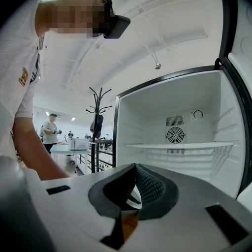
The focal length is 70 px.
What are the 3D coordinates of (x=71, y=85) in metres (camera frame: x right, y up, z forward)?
(-3.111, 2.281, 3.454)

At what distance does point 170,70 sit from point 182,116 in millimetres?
3571

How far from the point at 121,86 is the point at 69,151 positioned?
379.6cm

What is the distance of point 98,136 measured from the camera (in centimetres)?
109.0

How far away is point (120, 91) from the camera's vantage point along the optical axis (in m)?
4.270

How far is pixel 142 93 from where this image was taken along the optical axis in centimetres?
28.6

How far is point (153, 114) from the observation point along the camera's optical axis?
43.3cm

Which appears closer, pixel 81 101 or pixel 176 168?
pixel 176 168

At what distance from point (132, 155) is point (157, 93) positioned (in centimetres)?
32.1

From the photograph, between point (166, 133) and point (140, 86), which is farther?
point (166, 133)

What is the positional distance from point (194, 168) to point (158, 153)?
198 mm

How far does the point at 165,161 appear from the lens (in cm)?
33.4

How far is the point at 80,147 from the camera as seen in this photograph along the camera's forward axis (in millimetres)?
1715

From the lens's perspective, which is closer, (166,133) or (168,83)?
(168,83)

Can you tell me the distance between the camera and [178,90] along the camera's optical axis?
0.735ft

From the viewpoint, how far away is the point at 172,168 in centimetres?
30.2

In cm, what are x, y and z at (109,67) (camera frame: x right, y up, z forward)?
(-75.1, 253.9, 273.6)
